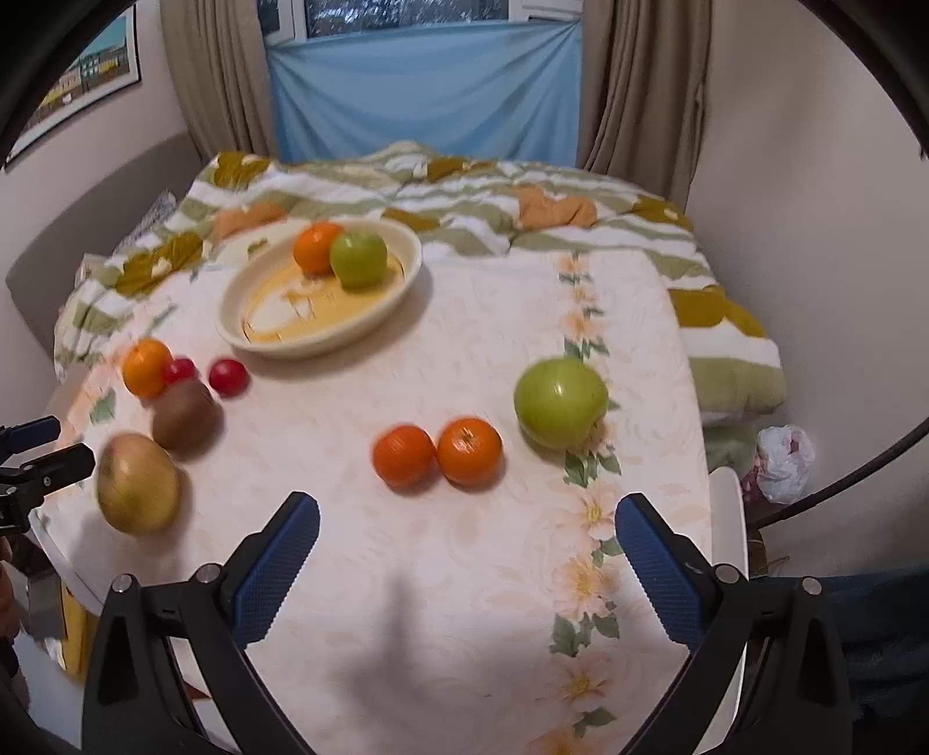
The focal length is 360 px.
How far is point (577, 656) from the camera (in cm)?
13.8
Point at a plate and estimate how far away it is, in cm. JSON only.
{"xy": [278, 313], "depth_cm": 29.1}
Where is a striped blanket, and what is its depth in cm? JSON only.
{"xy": [465, 218], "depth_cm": 65.5}
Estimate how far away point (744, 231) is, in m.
0.656
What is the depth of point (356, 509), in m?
0.192
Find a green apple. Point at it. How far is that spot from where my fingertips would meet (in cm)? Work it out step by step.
Where the fingertips would meet: at (468, 494), depth ≈ 12.9 cm
Green apple: at (559, 396), depth ≈ 18.3 cm
Ahead = object depth - fingertip depth = 18.3 - 12.9 = 5.4 cm
Right of the fingertips ≈ 4.8 cm
Down from the fingertips ≈ -3.6 cm
Straight-line distance = sqrt(ahead^2 + right^2 + down^2) = sqrt(5.4^2 + 4.8^2 + (-3.6)^2) = 8.1 cm
